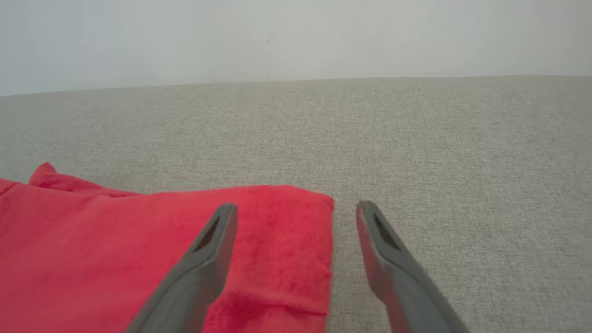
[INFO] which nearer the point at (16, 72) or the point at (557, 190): the point at (557, 190)
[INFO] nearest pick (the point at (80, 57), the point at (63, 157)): the point at (63, 157)
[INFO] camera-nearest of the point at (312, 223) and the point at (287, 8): the point at (312, 223)
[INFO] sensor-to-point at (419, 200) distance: 0.191 m
